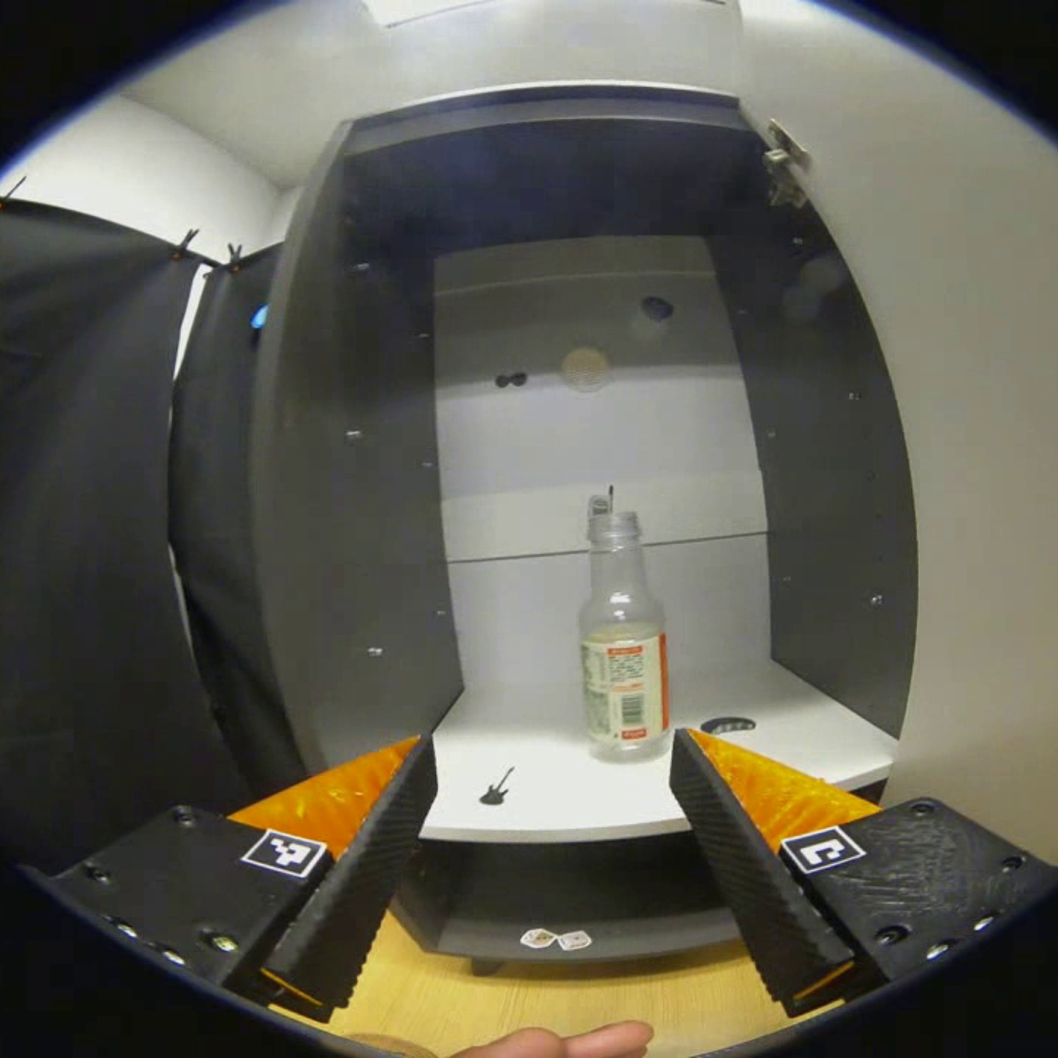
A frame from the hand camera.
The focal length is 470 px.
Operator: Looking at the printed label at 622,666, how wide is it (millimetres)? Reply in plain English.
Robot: The span of the printed label at 622,666 from edge to edge is 59 millimetres.
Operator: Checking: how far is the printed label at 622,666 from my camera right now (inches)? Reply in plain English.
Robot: The printed label at 622,666 is at a depth of 12.0 inches.
